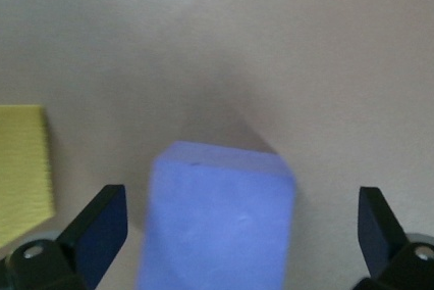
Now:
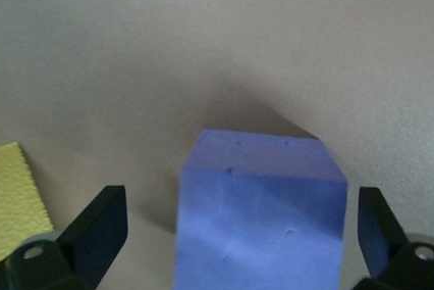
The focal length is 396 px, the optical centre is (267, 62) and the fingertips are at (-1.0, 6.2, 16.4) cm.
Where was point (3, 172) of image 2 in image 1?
[24, 127]
